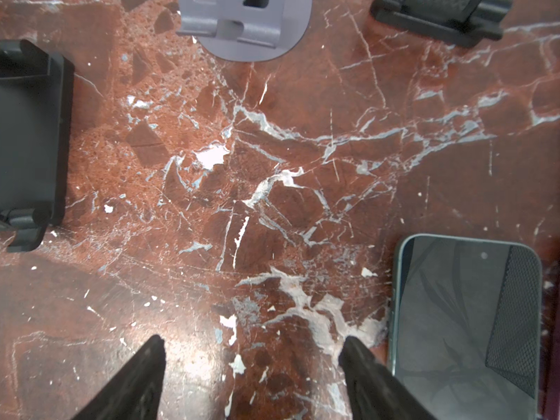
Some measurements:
What distance is the folded black stand located at column 13, row 138 from the camera at?
A) 0.05 m
B) 0.14 m
C) 0.03 m
D) 0.08 m
B)
Tell me the distance from the viewpoint to the grey-purple stand located at column 243, row 28.
A) 0.13 m
B) 0.22 m
C) 0.08 m
A)
I need to know: is the spot at column 302, row 131 over 0.28 m from the camera?
A) No
B) Yes
A)
Quick check: how far is the grey-purple stand located at column 243, row 28 from the folded black stand located at column 13, row 138?
A) 0.33 m
B) 0.17 m
C) 0.63 m
D) 1.21 m
B)
From where this photo was taken, how far away is the spot at column 430, row 345?
A) 0.14 m
B) 0.65 m
C) 0.31 m
A)
